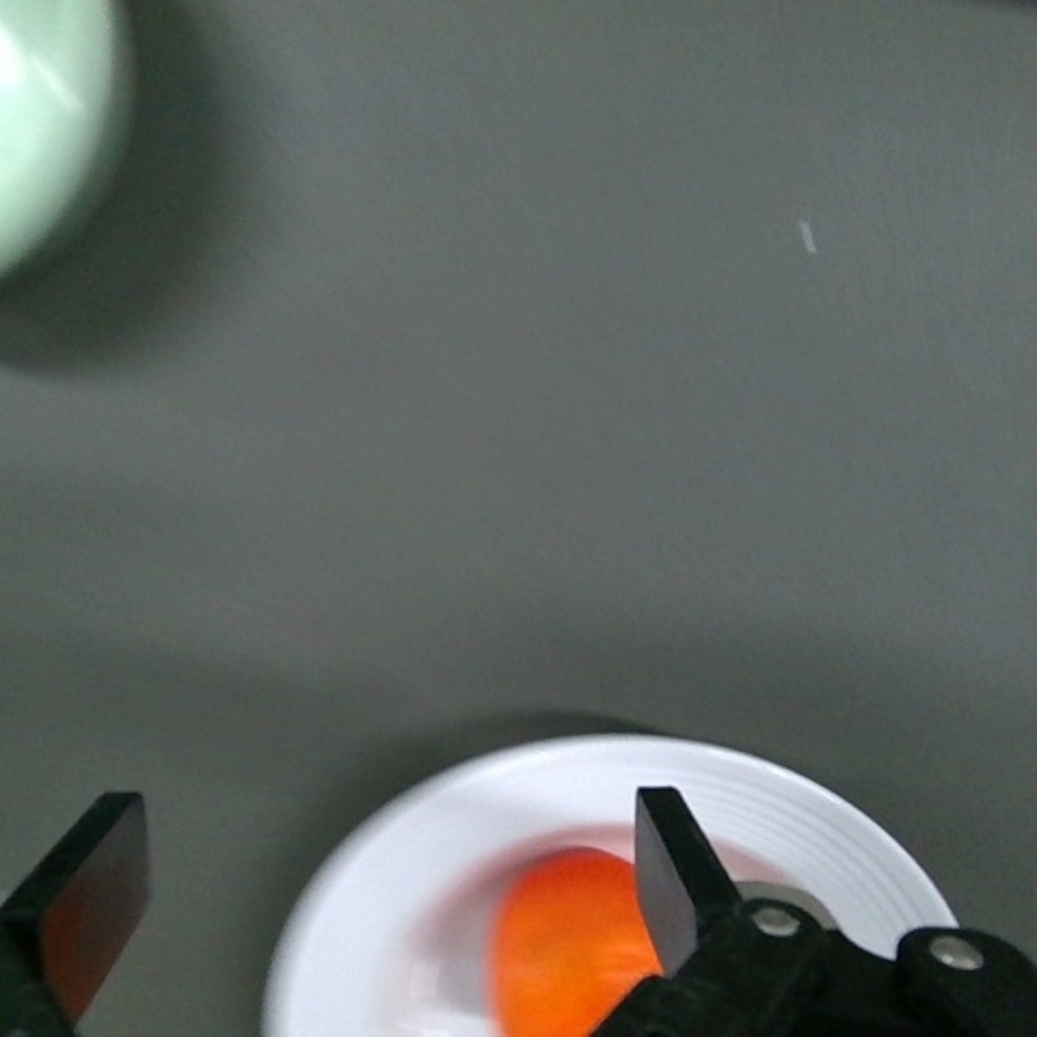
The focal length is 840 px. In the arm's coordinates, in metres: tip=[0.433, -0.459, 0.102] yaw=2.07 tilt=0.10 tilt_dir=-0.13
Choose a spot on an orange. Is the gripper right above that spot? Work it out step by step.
Orange: pixel (573, 945)
Where the gripper would land: (436, 659)
Gap right in the image: about 0.044 m
Gap up in the image: about -0.081 m
Image right, in the arm's axes = (cos(yaw), sin(yaw)) = (cos(2.07), sin(2.07)) = (-0.479, 0.878)
Image up, in the arm's axes = (-sin(yaw), cos(yaw)) = (-0.878, -0.479)
Move = gap right * image right + gap up * image up = 0.044 * (-0.479, 0.878) + (-0.081) * (-0.878, -0.479) = (0.050, 0.077) m
New position = tip + move = (0.433, -0.459) + (0.050, 0.077) = (0.483, -0.382) m
Distance to move = sqrt(0.050^2 + 0.077^2) = 0.092 m
Lined up (within 0.02 m)? 0.092 >= 0.02, so no
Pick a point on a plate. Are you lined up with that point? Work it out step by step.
Plate: pixel (381, 955)
Where the gripper would land: (436, 659)
Gap right in the image: about -0.018 m
Gap up in the image: about -0.095 m
Image right, in the arm's axes = (cos(yaw), sin(yaw)) = (cos(2.07), sin(2.07)) = (-0.479, 0.878)
Image up, in the arm's axes = (-sin(yaw), cos(yaw)) = (-0.878, -0.479)
Move = gap right * image right + gap up * image up = -0.018 * (-0.479, 0.878) + (-0.095) * (-0.878, -0.479) = (0.092, 0.030) m
New position = tip + move = (0.433, -0.459) + (0.092, 0.030) = (0.525, -0.429) m
Distance to move = sqrt(0.092^2 + 0.030^2) = 0.097 m
Lined up (within 0.02 m)? 0.097 >= 0.02, so no
